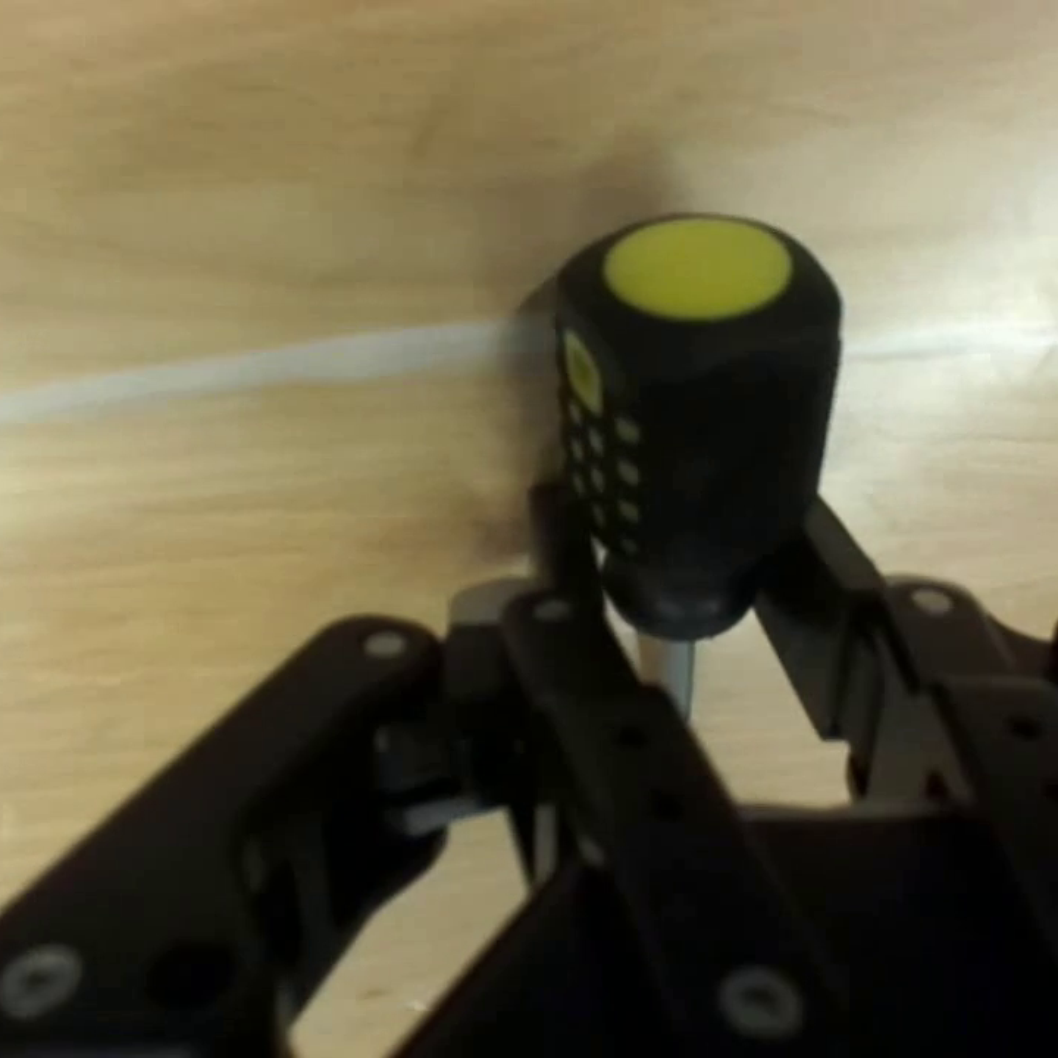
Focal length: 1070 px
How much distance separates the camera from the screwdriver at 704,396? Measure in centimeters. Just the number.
12.4
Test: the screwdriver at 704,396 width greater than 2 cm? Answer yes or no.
Yes.
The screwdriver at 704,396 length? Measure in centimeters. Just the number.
5.9
